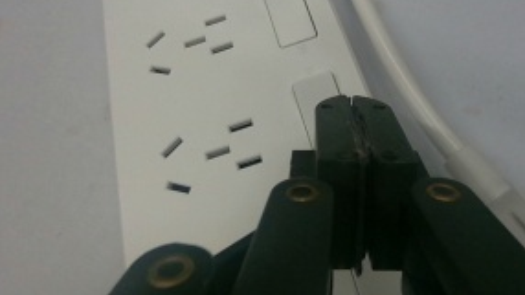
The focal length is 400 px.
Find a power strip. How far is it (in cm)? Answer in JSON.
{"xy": [230, 55], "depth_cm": 13.9}
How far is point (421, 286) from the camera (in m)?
0.068
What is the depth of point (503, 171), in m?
0.134
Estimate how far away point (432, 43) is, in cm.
15.8
